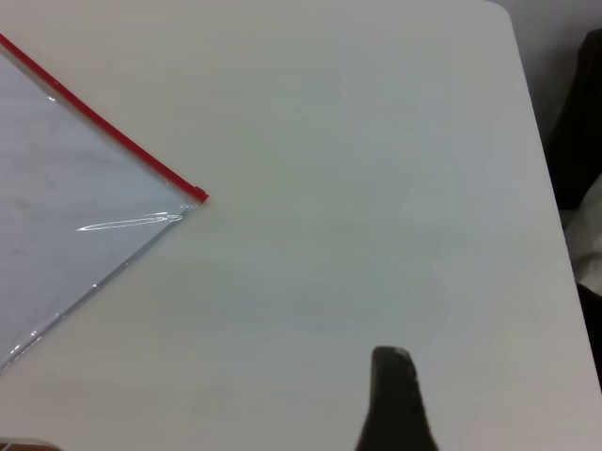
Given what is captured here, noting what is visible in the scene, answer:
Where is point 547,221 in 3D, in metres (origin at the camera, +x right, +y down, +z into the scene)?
(0.248, -0.009, 0.567)

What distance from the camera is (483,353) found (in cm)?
48.9

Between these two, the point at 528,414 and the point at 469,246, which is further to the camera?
the point at 469,246

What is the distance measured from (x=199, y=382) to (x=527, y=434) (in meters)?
0.26

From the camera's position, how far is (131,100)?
0.62 meters

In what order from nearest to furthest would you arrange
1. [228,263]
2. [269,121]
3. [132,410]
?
[132,410], [228,263], [269,121]

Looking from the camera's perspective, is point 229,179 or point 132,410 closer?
point 132,410

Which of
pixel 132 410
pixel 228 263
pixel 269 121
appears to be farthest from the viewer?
pixel 269 121

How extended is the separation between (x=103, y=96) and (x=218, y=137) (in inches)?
5.31

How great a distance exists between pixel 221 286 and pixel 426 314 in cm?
18.3

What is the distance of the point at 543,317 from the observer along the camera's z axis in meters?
0.51

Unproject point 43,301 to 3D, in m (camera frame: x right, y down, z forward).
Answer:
(-0.213, 0.060, 0.488)

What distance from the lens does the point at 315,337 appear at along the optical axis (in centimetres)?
48.7

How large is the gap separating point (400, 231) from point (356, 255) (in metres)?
0.05

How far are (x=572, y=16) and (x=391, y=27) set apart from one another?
0.902ft

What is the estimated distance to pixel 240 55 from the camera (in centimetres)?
66.5

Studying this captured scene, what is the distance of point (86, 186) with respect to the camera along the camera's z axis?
1.816 feet

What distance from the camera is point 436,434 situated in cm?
45.2

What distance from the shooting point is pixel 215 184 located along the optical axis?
0.56 metres

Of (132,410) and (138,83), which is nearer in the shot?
(132,410)

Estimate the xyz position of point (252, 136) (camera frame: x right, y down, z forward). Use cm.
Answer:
(-4.6, -9.9, 60.1)

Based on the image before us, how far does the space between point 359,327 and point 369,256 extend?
0.07 m

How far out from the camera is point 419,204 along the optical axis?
569 mm
